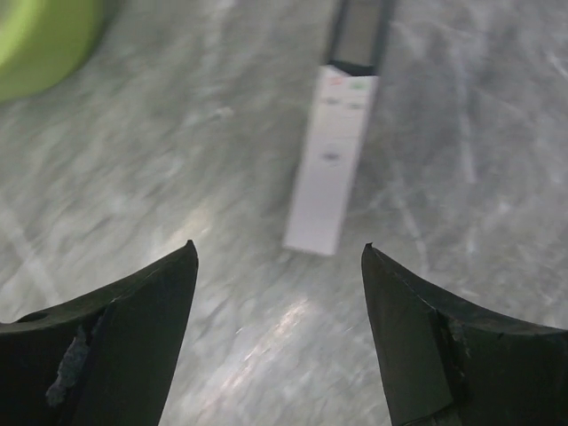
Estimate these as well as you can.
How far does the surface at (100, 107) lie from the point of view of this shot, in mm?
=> 211 millimeters or so.
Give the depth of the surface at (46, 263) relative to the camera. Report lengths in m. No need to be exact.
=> Maybe 0.22 meters.
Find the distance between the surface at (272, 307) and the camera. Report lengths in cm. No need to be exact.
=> Around 22 centimeters.
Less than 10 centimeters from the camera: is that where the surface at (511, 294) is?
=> No.
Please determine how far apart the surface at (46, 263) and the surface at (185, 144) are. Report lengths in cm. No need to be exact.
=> approx 12 centimeters
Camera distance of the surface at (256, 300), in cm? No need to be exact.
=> 22 centimeters from the camera.
